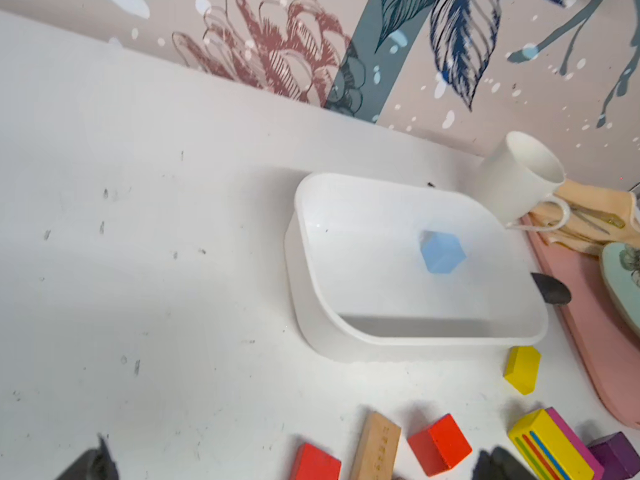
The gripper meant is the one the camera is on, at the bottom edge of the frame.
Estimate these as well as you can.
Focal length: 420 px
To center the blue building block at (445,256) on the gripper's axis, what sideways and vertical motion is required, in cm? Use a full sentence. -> To line the gripper up with the blue building block at (445,256) in its own frame, it should move 17 cm right and 14 cm down.
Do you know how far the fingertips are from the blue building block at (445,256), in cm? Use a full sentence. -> The Euclidean distance from the gripper fingertips to the blue building block at (445,256) is 39 cm.
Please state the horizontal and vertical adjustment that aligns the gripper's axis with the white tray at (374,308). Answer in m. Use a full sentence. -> Aligning the claw with the white tray at (374,308) in the gripper frame takes 0.08 m right and 0.16 m down.
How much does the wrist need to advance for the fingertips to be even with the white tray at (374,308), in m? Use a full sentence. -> The forward distance from the fingertips along the gripper's pointing direction to the white tray at (374,308) is 0.27 m.
